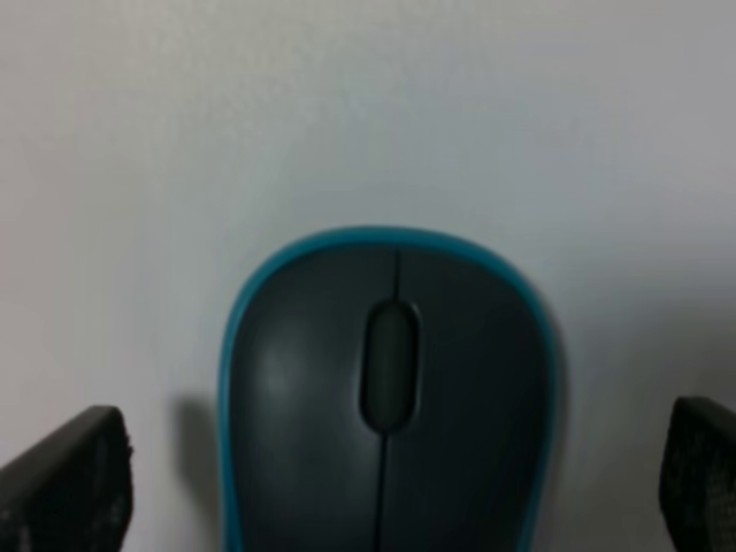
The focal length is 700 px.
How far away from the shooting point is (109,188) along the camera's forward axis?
0.410ft

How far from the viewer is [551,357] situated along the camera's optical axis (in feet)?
0.40

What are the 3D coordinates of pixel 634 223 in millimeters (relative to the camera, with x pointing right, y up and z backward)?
(46, 9, -122)

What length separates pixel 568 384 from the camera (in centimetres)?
13.2

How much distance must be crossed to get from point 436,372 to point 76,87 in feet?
0.25

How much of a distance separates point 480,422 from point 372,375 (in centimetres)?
1.9

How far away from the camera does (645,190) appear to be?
12.1cm

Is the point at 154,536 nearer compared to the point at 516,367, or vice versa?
the point at 516,367

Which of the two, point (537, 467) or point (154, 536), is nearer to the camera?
point (537, 467)

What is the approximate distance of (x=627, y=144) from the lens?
119mm

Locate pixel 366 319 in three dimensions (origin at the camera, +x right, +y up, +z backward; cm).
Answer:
(-0.1, -0.7, -11.4)

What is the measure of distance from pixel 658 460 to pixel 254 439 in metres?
0.08

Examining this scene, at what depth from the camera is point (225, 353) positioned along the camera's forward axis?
4.86 inches

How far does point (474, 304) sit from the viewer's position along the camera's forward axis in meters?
0.12

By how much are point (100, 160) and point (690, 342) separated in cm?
11.0

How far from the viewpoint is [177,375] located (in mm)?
134

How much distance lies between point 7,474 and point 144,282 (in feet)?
0.16

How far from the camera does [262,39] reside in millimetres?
117

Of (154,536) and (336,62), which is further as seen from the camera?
(154,536)

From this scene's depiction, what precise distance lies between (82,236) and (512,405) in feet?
0.27

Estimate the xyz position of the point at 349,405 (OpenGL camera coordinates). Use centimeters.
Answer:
(-0.3, -2.1, -11.3)
